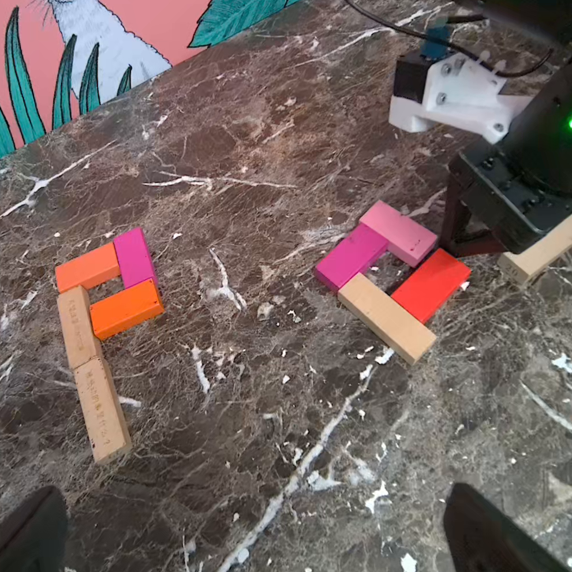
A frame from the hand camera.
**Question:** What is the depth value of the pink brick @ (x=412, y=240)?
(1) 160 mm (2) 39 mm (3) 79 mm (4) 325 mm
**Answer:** 4

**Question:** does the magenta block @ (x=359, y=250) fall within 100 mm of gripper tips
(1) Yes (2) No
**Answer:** 2

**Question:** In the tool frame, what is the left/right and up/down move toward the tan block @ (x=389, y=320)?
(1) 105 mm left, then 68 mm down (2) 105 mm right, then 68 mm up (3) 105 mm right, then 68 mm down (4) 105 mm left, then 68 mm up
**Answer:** 3

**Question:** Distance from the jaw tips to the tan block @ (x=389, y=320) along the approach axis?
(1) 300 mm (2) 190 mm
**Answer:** 2

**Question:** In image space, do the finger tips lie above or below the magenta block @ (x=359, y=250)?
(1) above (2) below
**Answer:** 2

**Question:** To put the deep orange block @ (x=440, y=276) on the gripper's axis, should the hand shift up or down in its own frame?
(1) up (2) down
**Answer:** 2

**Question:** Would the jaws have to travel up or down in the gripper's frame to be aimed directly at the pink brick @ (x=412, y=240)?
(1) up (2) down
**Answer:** 2

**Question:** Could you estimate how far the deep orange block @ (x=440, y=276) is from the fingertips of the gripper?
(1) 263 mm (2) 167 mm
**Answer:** 1

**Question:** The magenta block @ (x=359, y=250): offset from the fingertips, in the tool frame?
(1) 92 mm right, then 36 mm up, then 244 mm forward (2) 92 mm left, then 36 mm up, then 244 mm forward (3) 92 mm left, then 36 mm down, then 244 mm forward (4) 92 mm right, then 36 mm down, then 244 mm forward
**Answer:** 4

